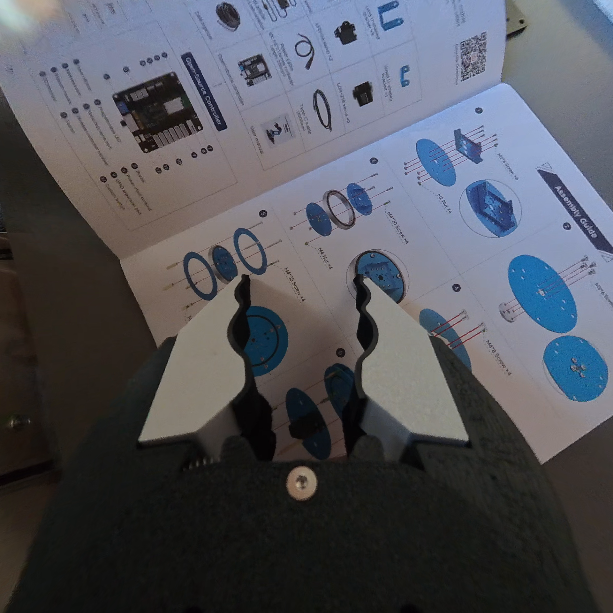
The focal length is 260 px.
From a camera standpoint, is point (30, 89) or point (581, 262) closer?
point (30, 89)

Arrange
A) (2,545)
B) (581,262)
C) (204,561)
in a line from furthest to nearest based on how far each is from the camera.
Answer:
1. (581,262)
2. (2,545)
3. (204,561)

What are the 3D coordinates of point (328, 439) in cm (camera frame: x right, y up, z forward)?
(1.1, -7.1, 13.7)

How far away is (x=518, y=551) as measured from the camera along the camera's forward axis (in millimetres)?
44

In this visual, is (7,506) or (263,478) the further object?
(7,506)

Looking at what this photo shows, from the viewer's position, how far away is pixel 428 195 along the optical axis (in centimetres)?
16.7

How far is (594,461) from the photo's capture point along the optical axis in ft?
0.45

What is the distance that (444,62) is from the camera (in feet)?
0.55

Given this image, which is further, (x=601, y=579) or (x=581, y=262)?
(x=581, y=262)

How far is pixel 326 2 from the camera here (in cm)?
14.2

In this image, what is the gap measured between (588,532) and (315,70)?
0.29 metres

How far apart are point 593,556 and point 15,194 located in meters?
0.38

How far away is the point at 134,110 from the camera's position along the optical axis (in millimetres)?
136

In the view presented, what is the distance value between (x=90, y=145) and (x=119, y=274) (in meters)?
0.07

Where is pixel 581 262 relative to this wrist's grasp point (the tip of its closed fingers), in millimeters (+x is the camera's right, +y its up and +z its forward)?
(171, 12, 7)

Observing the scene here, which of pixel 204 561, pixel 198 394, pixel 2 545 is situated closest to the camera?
pixel 204 561

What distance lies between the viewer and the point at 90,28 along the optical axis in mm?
128

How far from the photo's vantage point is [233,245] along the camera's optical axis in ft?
0.52

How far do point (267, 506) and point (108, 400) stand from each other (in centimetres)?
13.7

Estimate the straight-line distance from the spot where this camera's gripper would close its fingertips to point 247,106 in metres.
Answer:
0.10

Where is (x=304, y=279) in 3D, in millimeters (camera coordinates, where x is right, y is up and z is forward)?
(-1, 16, 154)

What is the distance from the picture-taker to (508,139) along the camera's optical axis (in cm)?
17.6

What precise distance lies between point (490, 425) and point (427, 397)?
0.048 feet

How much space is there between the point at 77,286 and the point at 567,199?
310mm

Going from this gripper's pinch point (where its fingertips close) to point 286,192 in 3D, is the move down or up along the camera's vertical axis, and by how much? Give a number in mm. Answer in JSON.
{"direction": "up", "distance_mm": 58}

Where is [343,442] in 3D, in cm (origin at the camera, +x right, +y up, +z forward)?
(2.0, -7.2, 13.7)

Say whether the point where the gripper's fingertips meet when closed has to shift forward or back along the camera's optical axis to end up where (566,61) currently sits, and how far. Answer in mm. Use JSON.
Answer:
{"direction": "forward", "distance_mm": 38}
